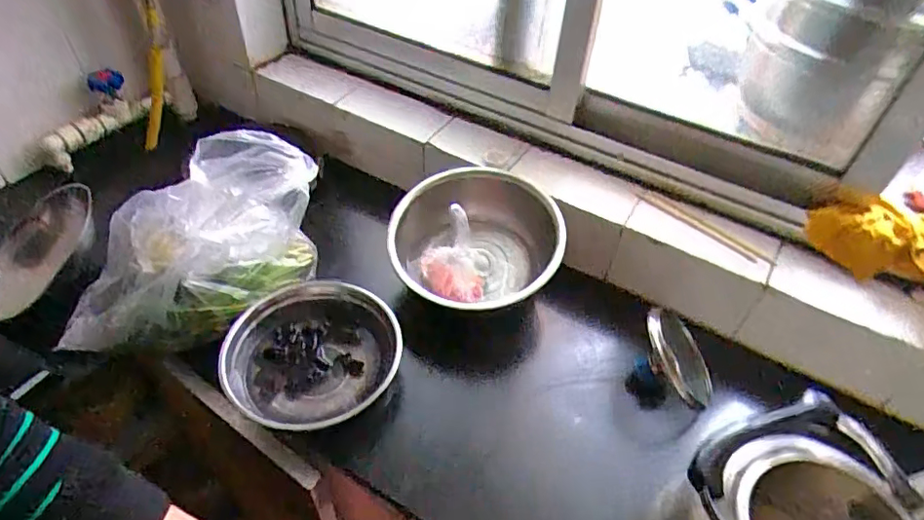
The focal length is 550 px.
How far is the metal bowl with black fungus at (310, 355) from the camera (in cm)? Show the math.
Endpoints: (218, 355), (401, 355)
Real size ≈ 24.3 cm
Size in pixels = 401 − 218 = 183 px
Depth = focal length × real size ÷ size in pixels = 550 × 24.3 ÷ 183 = 73.0 cm
